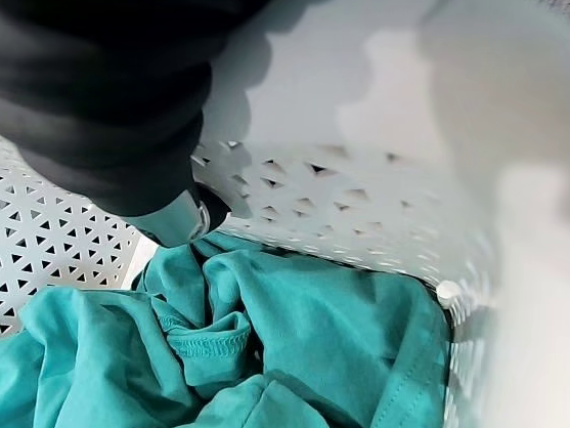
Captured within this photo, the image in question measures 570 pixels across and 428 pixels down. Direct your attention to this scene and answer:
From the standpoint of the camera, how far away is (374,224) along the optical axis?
0.101 meters

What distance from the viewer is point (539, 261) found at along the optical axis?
61 millimetres

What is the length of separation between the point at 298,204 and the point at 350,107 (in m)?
0.046

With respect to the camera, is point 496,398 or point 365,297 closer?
point 496,398

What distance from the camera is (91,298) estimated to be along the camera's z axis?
0.496 feet

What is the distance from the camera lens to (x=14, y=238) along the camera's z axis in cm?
20.9

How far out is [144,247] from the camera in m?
0.268

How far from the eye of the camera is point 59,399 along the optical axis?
130mm

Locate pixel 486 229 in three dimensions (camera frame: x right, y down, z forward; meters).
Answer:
(0.044, 0.004, 0.073)

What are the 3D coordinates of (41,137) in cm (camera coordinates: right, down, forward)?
(-4.5, -1.4, 5.9)

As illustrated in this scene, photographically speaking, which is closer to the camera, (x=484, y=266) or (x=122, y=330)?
(x=484, y=266)

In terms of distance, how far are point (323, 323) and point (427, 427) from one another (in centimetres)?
4.9

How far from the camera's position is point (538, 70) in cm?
5.0

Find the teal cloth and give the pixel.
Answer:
[214, 360]

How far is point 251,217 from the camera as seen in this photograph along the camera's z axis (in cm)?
12.9

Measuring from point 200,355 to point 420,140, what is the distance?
0.124 m

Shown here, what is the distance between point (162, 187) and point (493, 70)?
72mm
